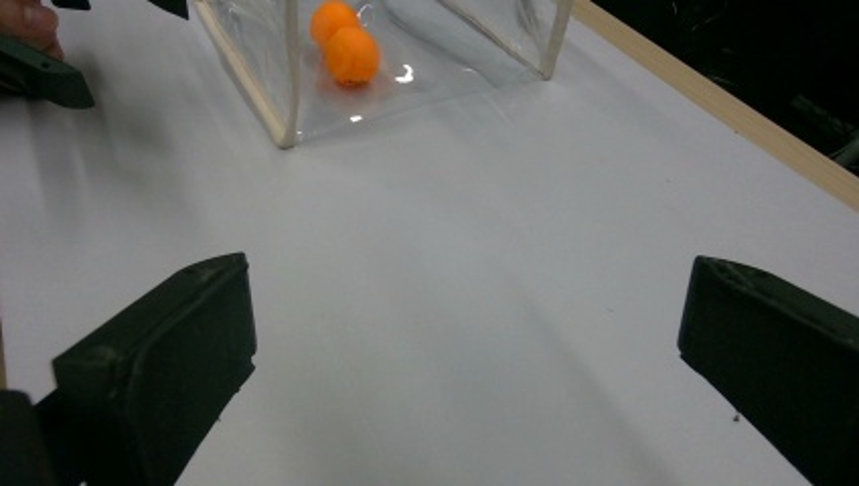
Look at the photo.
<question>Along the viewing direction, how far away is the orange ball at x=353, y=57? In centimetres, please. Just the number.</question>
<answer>31.1</answer>
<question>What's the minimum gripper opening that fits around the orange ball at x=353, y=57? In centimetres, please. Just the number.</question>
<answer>3.8</answer>
